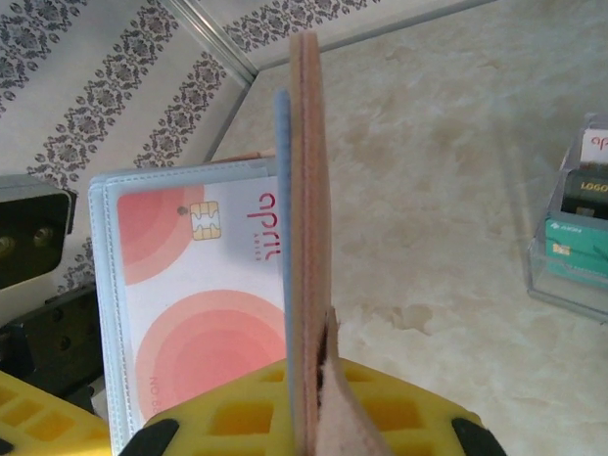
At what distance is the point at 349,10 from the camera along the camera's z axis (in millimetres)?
632

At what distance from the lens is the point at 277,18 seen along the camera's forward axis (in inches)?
27.99

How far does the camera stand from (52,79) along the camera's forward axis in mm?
627

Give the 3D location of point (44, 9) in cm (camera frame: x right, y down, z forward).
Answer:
(-41.1, -34.7, 61.2)

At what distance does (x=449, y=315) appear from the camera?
33.4cm

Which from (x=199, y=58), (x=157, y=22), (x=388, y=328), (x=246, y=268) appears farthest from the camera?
(x=199, y=58)

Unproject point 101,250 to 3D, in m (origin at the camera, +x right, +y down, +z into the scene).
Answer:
(-0.061, 0.007, 0.116)

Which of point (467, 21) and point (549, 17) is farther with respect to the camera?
point (467, 21)

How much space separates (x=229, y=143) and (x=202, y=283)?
2.229ft

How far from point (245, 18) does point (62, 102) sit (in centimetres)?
36.5

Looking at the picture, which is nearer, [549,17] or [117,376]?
[117,376]

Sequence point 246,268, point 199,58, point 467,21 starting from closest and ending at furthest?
1. point 246,268
2. point 467,21
3. point 199,58

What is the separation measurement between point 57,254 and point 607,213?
1.092ft

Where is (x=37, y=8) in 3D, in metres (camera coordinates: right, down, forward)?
(-0.418, -0.344, 0.606)

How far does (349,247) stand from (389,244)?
5.1cm

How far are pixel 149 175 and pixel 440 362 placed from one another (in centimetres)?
29.0

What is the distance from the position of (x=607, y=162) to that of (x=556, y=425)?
0.181 meters

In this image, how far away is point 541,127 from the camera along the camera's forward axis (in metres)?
0.367

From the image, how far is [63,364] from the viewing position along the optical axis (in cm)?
18.6

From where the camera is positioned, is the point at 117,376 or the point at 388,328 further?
the point at 388,328

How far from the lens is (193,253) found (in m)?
0.115

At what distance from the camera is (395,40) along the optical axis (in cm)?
58.5

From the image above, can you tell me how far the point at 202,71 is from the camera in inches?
32.06
